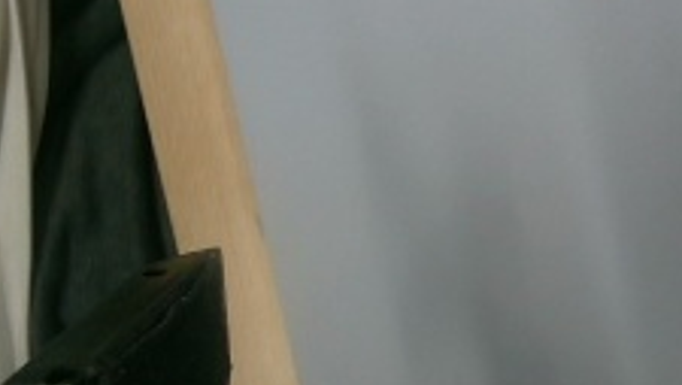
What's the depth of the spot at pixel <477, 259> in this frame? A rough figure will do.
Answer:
17 cm
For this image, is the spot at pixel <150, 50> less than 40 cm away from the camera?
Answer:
yes
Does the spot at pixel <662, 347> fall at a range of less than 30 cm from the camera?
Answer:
yes
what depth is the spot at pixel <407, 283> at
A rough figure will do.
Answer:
17 cm
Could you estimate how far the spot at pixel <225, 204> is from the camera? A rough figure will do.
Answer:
18 cm
